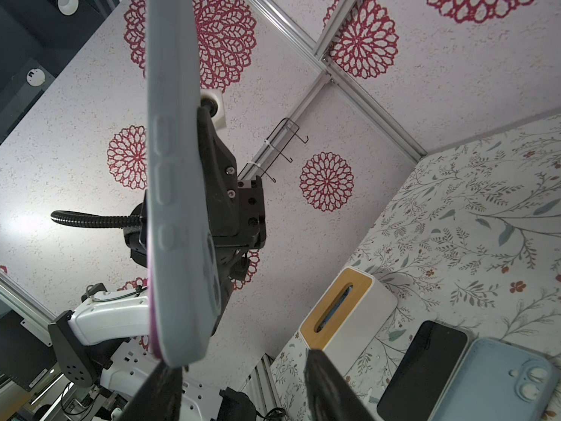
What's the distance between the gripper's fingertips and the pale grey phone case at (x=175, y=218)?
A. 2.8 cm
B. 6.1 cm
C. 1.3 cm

B

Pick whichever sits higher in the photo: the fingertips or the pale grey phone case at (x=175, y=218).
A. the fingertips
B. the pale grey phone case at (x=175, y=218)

B

